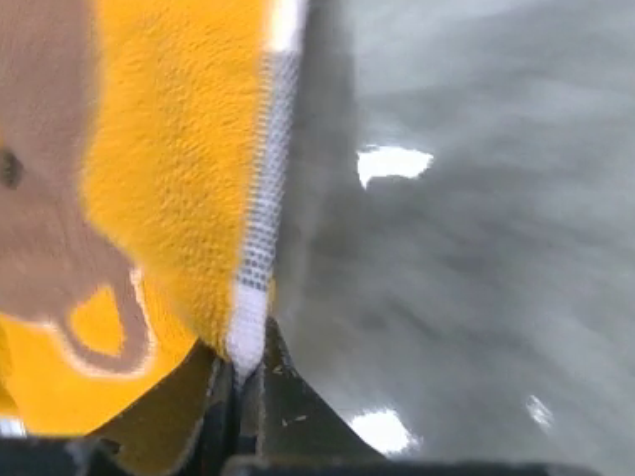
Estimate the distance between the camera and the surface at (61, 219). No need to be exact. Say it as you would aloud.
eighteen centimetres

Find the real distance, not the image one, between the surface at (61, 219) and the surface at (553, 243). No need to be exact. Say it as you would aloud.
thirteen centimetres

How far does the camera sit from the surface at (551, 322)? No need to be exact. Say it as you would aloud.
eighteen centimetres

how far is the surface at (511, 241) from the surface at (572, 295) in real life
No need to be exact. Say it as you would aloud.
two centimetres

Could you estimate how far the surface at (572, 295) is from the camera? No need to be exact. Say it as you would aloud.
eighteen centimetres

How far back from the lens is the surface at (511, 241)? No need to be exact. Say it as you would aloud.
eighteen centimetres

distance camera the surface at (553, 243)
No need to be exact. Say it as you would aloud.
seventeen centimetres

